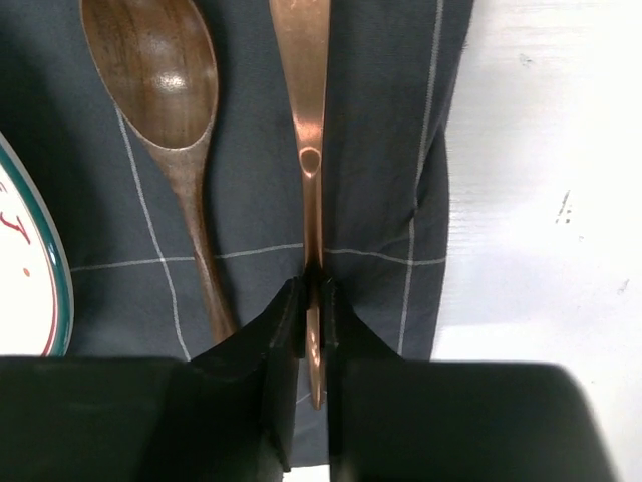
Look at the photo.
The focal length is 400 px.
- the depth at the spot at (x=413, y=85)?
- It's roughly 11.6 centimeters from the lens.
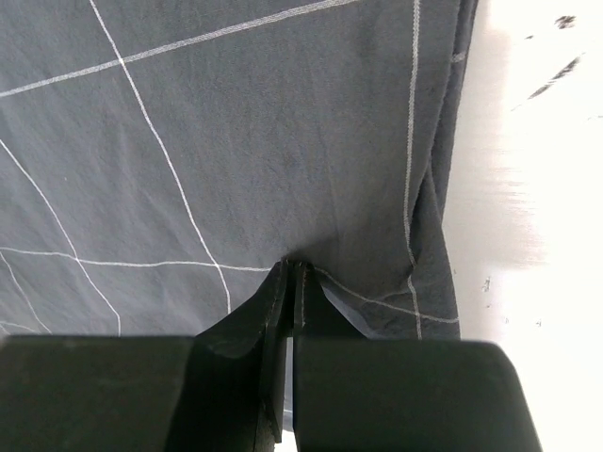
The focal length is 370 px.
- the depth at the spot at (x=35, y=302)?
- It's roughly 26.6 centimeters from the lens.
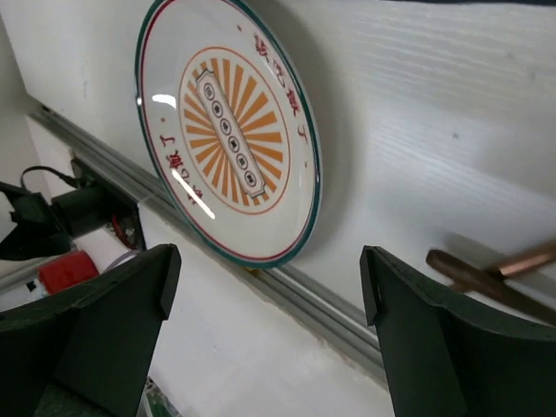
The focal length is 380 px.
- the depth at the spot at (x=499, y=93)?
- It's roughly 14.8 centimeters from the lens.
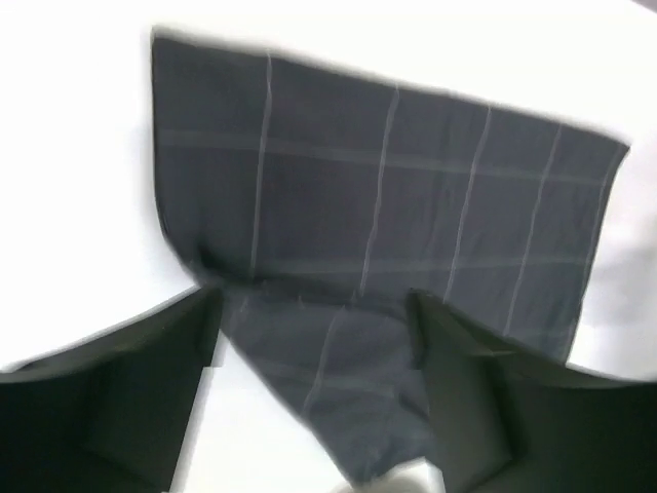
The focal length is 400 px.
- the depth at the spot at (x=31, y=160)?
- It's roughly 22.6 centimeters from the lens.
